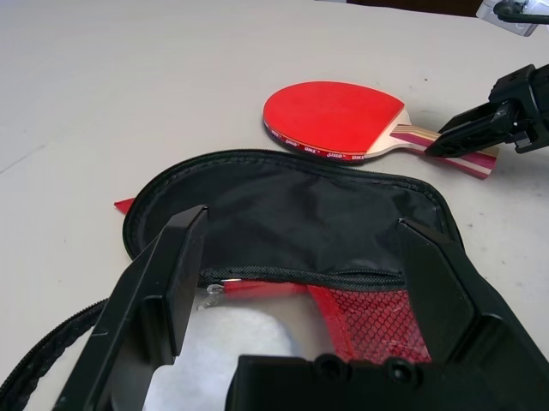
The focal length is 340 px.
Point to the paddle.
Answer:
(334, 116)

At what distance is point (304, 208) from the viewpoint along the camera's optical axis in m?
0.272

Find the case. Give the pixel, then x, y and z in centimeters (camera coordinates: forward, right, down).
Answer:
[301,213], at (26.8, 2.1, 0.5)

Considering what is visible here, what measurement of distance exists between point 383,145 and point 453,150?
0.204ft

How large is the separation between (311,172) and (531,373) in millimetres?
244

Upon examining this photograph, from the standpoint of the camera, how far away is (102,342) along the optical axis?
0.216 feet

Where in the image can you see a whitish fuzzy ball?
(232,343)

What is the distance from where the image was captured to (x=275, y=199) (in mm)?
278

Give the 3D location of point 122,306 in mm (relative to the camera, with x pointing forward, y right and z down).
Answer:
(74, -33, 22)

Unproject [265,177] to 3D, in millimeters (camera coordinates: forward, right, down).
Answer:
(296, -8, -26)

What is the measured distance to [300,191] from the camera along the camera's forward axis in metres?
0.285

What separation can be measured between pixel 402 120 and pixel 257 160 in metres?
0.165

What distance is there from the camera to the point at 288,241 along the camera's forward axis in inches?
9.86

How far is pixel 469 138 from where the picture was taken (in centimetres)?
29.5

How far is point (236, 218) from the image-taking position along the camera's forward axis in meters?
0.268

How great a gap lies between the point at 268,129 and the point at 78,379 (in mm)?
321

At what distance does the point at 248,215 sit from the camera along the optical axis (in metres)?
0.270
